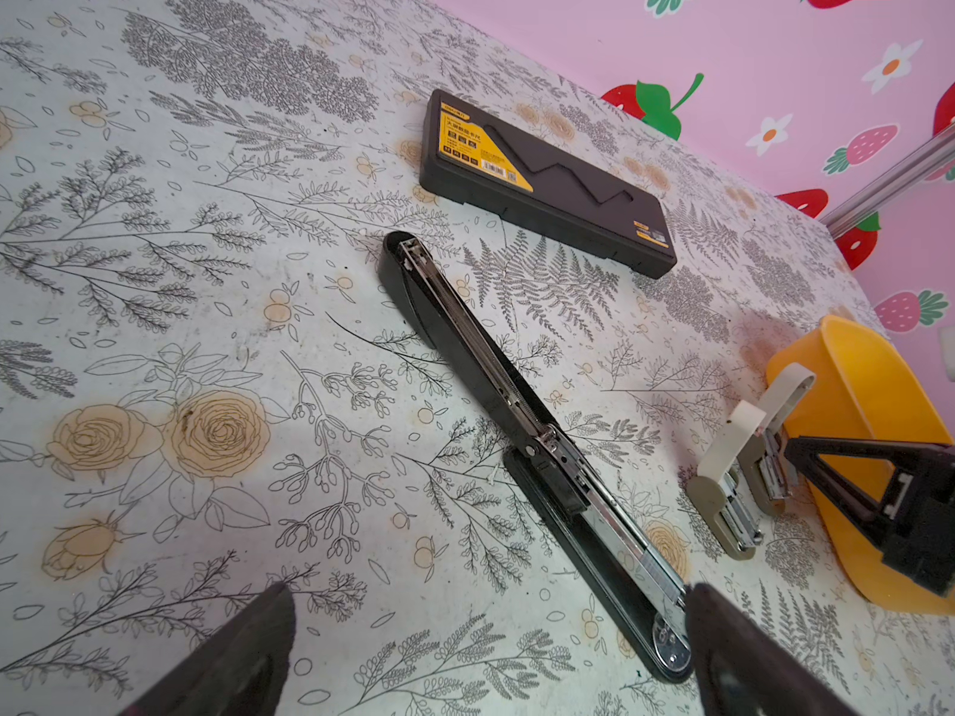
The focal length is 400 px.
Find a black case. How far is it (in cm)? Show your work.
Position in the image: (583, 207)
Edges: (423, 134), (676, 260)
Apparent size = √((676 − 423)² + (260 − 134)²) = 283 px
Real size ≈ 24.9 cm
Distance = focal length × real size ÷ apparent size = 400 × 24.9 ÷ 283 = 35.2 cm
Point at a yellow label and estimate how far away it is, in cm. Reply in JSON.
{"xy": [464, 140], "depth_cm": 31.1}
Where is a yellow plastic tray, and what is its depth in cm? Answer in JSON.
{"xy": [881, 404], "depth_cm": 43.6}
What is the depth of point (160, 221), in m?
0.209
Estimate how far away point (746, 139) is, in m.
0.638
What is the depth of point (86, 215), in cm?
19.5
